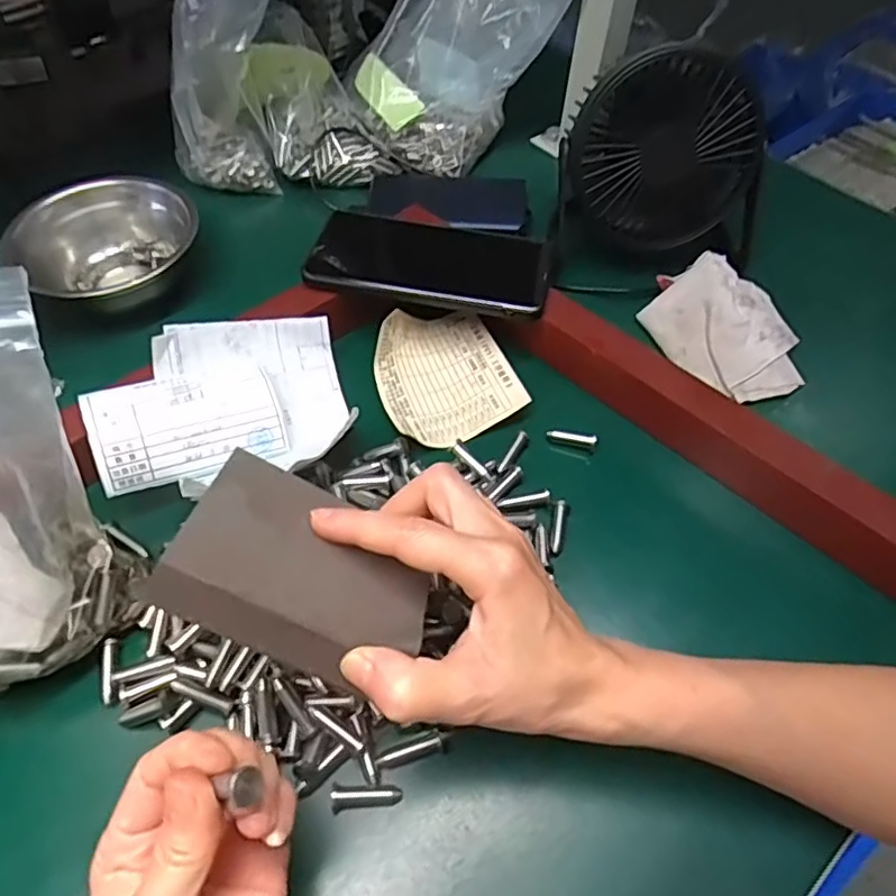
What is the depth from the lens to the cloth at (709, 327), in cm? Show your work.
Edges: (670, 279), (789, 394)
True size across the line of sight ≈ 11.6 cm
Apparent size = √((789 - 670)² + (394 - 279)²) = 165 px
Focal length ≈ 660 px
Distance from the camera = focal length × true size / apparent size = 660 × 11.6 / 165 = 46.4 cm
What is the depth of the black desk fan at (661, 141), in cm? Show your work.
Edges: (663, 43), (663, 256)
True size across the line of sight ≈ 15.1 cm
Apparent size = 256 - 43 = 213 px
Distance from the camera = focal length × true size / apparent size = 660 × 15.1 / 213 = 46.8 cm
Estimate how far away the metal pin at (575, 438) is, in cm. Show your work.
Edges: (545, 435), (597, 442)
True size across the line of sight ≈ 3.2 cm
Apparent size = √((597 - 545)² + (442 - 435)²) = 52 px
Distance from the camera = focal length × true size / apparent size = 660 × 3.2 / 52 = 40.6 cm
